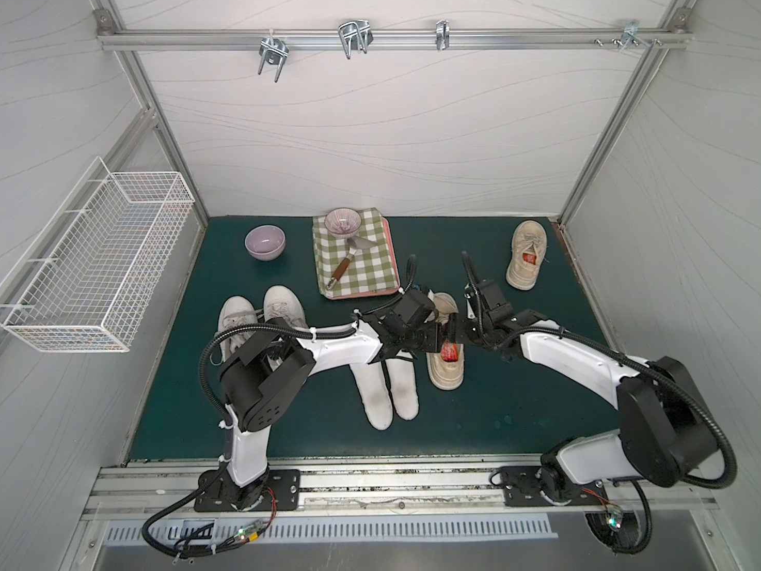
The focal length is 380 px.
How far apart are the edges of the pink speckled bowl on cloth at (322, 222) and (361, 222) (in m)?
0.119
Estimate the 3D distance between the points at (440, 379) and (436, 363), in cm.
3.6
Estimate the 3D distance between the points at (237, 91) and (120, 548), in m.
0.983
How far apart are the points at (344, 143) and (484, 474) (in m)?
0.873
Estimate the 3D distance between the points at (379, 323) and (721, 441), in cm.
47.3
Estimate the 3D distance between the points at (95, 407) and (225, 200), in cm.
65.1
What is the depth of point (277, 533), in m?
0.711
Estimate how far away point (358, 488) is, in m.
0.764
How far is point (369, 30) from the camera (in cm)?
77.3
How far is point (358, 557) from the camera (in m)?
0.687
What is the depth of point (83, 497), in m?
0.743
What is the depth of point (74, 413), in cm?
70.8
